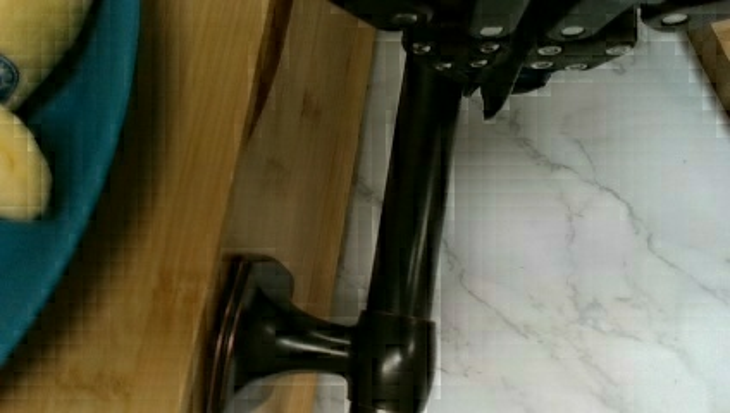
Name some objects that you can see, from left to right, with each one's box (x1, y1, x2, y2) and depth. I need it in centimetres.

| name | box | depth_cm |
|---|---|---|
| blue plate | [0, 0, 139, 367] | 13.5 |
| yellow fruit | [0, 108, 52, 220] | 11.7 |
| yellow fruit | [0, 0, 93, 110] | 13.0 |

